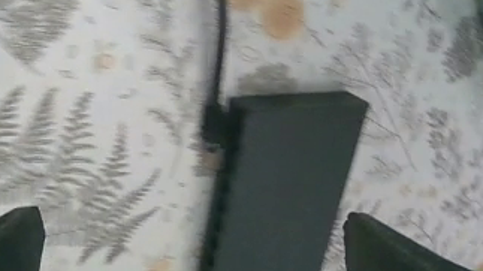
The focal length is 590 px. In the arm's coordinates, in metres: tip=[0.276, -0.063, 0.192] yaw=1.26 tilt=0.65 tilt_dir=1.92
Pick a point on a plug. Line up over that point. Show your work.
Plug: at (213, 131)
Going straight down, the gripper lands at: (9, 40)
Offset right in the picture ≈ 0.111 m
Offset up in the picture ≈ -0.072 m
Picture right, in the arm's axes = (cos(yaw), sin(yaw)) = (cos(1.26), sin(1.26)) = (0.306, 0.952)
Picture up, in the arm's axes = (-sin(yaw), cos(yaw)) = (-0.952, 0.306)
Move = offset right · picture right + offset up · picture up = 0.111 · (0.306, 0.952) + (-0.072) · (-0.952, 0.306) = (0.103, 0.084) m
Goal = tip + move = (0.276, -0.063) + (0.103, 0.084) = (0.379, 0.021) m
Distance to move = √(0.103² + 0.084²) = 0.133 m
Already lined up (within 0.02 m)? 0.133 ≥ 0.02, so no
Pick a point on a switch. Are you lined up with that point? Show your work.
Switch: at (281, 196)
Going straight down, the gripper lands at: (9, 40)
Offset right in the picture ≈ 0.157 m
Offset up in the picture ≈ -0.126 m
Picture right, in the arm's axes = (cos(yaw), sin(yaw)) = (cos(1.26), sin(1.26)) = (0.306, 0.952)
Picture up, in the arm's axes = (-sin(yaw), cos(yaw)) = (-0.952, 0.306)
Move = offset right · picture right + offset up · picture up = 0.157 · (0.306, 0.952) + (-0.126) · (-0.952, 0.306) = (0.168, 0.111) m
Goal = tip + move = (0.276, -0.063) + (0.168, 0.111) = (0.444, 0.048) m
Distance to move = √(0.168² + 0.111²) = 0.201 m
Lined up (within 0.02 m)? 0.201 ≥ 0.02, so no
